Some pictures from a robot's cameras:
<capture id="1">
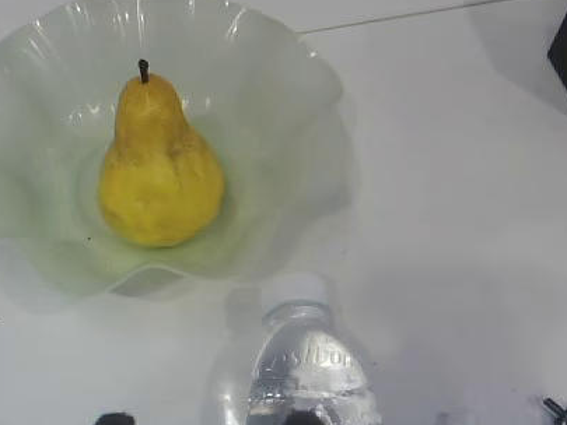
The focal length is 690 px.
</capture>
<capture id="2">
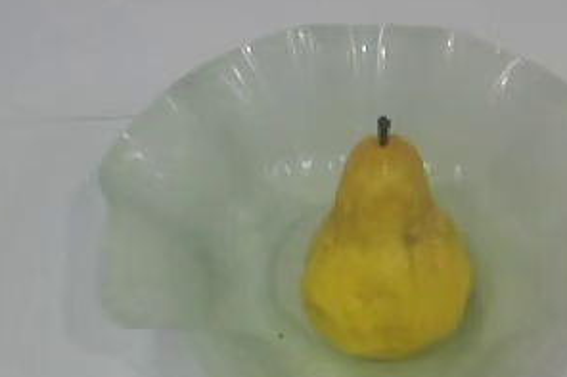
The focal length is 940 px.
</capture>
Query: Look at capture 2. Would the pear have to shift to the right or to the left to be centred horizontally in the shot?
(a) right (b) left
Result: b
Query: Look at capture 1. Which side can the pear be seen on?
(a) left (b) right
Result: a
